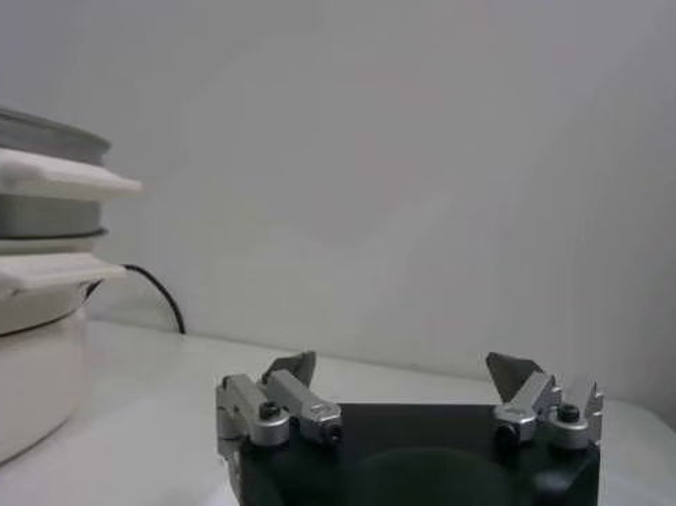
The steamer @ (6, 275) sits 0.25m from the camera.
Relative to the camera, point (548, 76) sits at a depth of 0.50m.
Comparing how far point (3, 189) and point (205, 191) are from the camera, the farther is point (205, 191).
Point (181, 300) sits 0.64m from the camera.
